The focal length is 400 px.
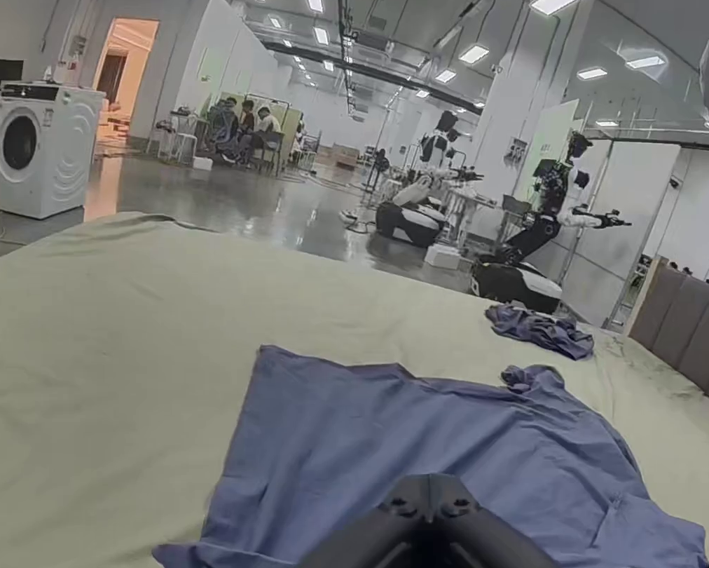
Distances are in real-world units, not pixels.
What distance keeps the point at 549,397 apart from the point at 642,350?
88.9 centimetres

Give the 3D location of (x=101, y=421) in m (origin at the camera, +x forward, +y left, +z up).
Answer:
(0.372, 0.286, -0.142)

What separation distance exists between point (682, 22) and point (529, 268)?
5.871m

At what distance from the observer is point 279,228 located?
3.583 m

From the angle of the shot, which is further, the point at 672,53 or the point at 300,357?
the point at 672,53

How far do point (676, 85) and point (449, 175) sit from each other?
21.532 ft

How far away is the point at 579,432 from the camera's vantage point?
1.857ft

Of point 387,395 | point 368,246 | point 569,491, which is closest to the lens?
point 569,491

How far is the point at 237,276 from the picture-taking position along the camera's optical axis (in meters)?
0.890

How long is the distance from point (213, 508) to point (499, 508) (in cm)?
30.7

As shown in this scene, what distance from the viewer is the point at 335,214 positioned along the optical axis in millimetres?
4871

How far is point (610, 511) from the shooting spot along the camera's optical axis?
386 millimetres

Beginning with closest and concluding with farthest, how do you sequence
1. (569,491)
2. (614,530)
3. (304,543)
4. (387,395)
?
(304,543) < (614,530) < (569,491) < (387,395)

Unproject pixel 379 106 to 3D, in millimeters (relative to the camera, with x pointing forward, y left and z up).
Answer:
(7386, -383, 3500)

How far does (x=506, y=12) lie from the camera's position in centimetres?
577.2

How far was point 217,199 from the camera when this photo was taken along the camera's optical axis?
4134 millimetres

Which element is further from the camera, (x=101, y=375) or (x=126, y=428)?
(x=101, y=375)

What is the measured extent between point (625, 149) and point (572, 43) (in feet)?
12.484

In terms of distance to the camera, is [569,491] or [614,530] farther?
[569,491]

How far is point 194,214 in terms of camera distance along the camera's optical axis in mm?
3312

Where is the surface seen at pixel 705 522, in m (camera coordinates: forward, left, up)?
(0.370, -0.527, -0.375)

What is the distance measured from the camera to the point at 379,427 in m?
0.490

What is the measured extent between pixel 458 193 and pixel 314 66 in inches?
194.93
